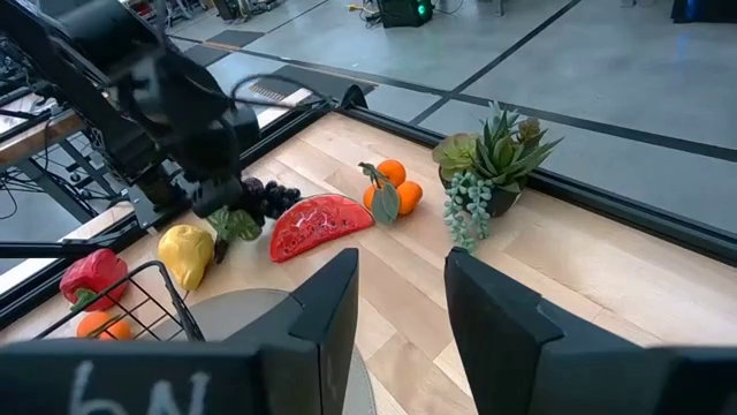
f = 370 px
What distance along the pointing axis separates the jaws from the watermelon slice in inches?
14.9 inches ahead.
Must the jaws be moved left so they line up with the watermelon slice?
yes
